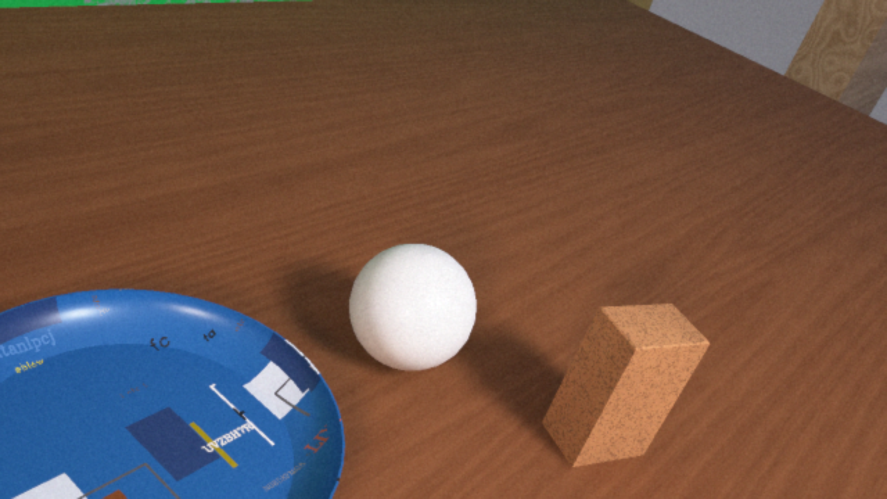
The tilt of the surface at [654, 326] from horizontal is 0 degrees.
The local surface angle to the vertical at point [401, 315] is 25 degrees.
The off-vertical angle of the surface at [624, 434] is 0 degrees.
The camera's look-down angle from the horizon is 30 degrees.
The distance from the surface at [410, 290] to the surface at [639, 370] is 116 mm.
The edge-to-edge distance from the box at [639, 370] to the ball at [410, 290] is 53 mm.
